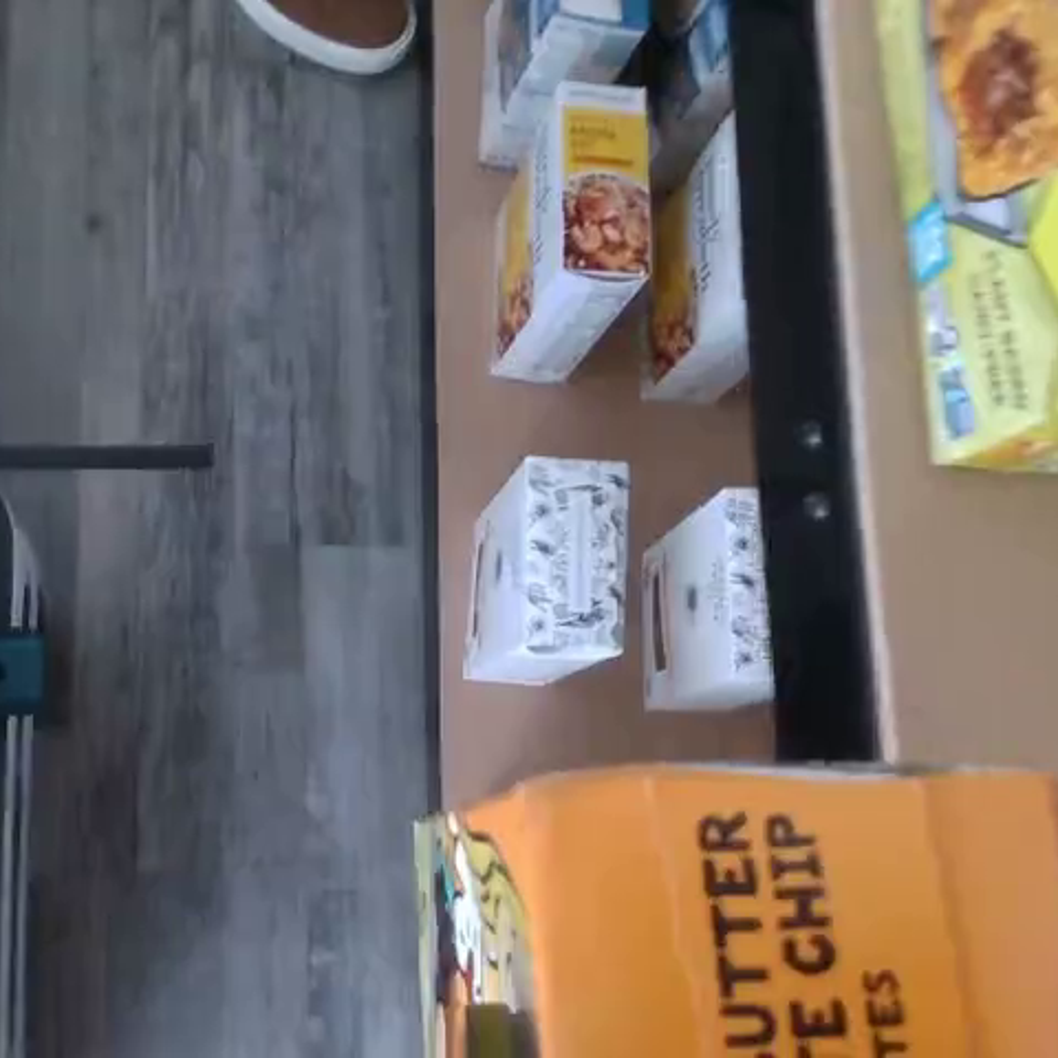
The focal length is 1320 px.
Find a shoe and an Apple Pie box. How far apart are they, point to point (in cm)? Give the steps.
Shoe: pixel (342, 38), depth ≈ 111.1 cm
Apple Pie box: pixel (571, 225), depth ≈ 84.0 cm
Difference in the image plane ≈ 27.1 cm
Depth difference = 111.1 − 84.0 = 27.1 cm
Total distance = √(difference in the image plane² + depth difference²) = √(27.1² + 27.1²) = 38.3 cm
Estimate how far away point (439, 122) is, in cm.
106.8
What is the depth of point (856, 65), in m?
0.365
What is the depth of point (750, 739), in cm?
98.3
